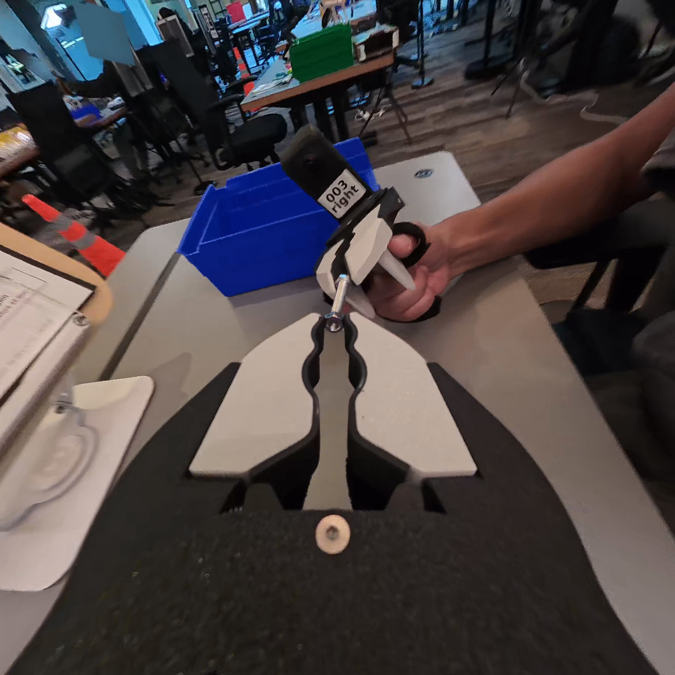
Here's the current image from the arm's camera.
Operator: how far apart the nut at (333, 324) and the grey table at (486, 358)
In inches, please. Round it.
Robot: 8 in
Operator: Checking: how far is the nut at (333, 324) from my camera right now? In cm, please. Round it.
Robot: 14 cm
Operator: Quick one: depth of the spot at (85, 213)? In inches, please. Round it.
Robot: 118 in
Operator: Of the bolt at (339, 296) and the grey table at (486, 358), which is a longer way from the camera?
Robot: The grey table
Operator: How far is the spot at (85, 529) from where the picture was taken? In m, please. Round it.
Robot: 0.28 m
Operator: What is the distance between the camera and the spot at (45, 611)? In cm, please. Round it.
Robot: 25 cm
